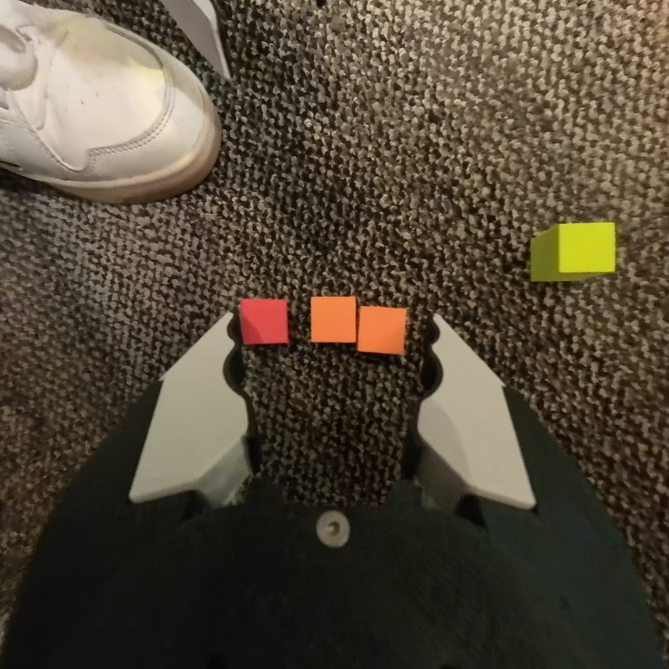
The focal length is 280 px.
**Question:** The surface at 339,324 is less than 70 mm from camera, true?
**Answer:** No.

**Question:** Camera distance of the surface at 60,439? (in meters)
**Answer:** Roughly 0.203 m.

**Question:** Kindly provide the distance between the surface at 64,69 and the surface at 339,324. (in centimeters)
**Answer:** Roughly 19.0 cm.

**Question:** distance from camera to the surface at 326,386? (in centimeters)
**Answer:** Roughly 18.3 cm.

